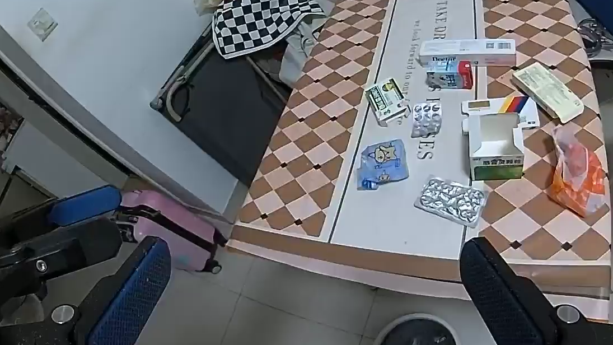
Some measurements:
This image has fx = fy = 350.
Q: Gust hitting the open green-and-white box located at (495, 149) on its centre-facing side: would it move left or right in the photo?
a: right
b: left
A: a
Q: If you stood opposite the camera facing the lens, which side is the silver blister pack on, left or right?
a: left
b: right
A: a
